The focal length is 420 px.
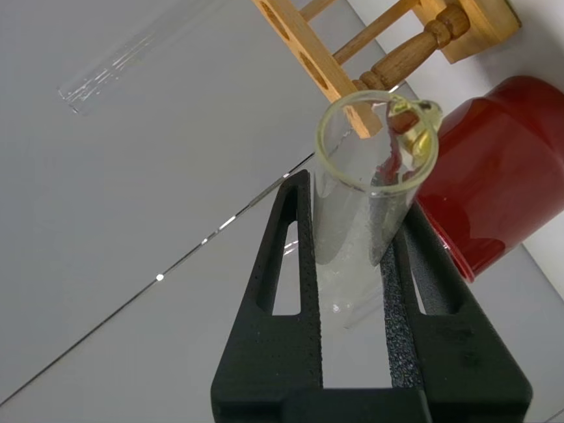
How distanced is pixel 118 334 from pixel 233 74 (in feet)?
0.979

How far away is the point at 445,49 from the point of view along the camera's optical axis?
0.758 ft

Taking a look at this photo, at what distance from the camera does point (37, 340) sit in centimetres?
46.7

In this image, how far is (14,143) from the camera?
0.423 meters

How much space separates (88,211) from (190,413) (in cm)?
24.9

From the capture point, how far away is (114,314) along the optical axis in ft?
1.509

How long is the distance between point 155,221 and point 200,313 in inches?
4.30

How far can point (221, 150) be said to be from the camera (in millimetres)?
420

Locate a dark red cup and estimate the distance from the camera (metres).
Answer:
(508, 171), 0.193 metres

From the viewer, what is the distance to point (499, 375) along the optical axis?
6.8 cm

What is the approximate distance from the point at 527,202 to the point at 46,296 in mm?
459

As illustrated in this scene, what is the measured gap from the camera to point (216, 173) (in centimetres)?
42.5

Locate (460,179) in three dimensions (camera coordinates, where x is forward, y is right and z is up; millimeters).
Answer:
(198, 87, 15)

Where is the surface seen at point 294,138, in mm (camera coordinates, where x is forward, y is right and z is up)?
(416, 13, 72)

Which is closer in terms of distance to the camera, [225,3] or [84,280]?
[225,3]

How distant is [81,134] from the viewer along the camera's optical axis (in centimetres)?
42.0

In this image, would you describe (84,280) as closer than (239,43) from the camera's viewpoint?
No

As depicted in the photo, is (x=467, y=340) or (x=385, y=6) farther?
(x=385, y=6)
